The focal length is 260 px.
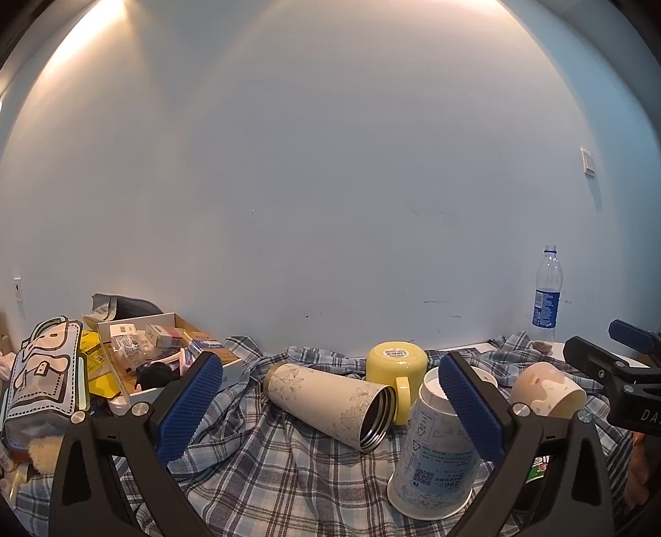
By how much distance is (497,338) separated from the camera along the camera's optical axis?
0.563 m

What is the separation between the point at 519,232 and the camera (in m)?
0.540

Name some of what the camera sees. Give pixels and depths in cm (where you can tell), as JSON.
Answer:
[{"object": "floral thermos", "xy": [331, 399], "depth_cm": 27.7}, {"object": "pouch", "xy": [41, 373]}]

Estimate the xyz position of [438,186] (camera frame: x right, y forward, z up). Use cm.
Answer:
(23.5, 51.8, 18.0)

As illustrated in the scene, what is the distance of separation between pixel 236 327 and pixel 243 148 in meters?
0.377

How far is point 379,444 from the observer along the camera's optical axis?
10.61 inches

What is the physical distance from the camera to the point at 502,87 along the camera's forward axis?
0.492 metres

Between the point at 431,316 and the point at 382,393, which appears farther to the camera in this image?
the point at 431,316

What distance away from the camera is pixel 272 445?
0.888ft

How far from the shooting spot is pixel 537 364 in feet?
0.869

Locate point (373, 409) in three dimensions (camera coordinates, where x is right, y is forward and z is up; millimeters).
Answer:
(55, 291, -176)

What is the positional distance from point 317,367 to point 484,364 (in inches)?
12.16

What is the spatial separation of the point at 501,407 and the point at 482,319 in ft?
1.930

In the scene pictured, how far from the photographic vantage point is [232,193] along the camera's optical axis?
492 millimetres

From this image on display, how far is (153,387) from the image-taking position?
24.7cm

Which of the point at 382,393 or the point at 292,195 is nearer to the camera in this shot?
the point at 382,393

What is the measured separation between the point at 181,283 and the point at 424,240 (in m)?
0.531
